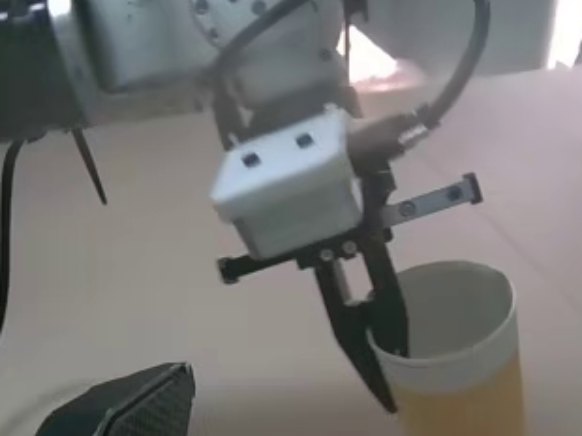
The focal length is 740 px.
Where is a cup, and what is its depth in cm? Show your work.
Position in the image: (457, 384)
Opposite edges: (384, 377), (519, 367)
Size in pixels = sqrt((519 - 384)**2 + (377 - 367)**2) = 135 px
Actual size ~ 5.7 cm
Distance = focal length * actual size / size in pixels = 740 * 5.7 / 135 = 31.2 cm
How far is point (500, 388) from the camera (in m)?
0.311
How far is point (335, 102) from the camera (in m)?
0.292
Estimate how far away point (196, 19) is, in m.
0.290
